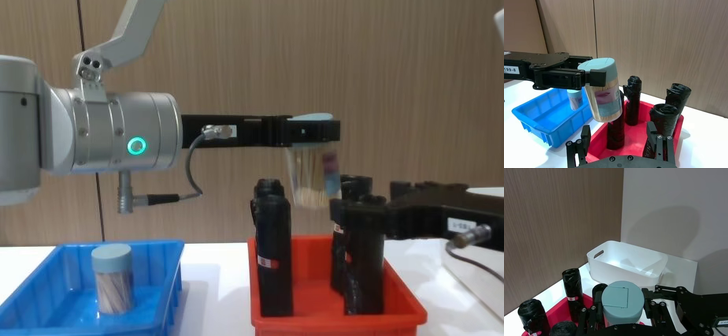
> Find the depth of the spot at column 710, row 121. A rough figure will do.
approximately 18 inches
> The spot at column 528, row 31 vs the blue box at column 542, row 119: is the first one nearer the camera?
no
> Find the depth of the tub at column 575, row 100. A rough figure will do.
approximately 19 inches
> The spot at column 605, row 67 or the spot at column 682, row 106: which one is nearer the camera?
the spot at column 605, row 67
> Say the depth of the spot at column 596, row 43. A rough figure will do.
approximately 26 inches
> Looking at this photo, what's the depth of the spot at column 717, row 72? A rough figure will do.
approximately 18 inches
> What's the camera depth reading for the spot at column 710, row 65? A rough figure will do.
approximately 18 inches
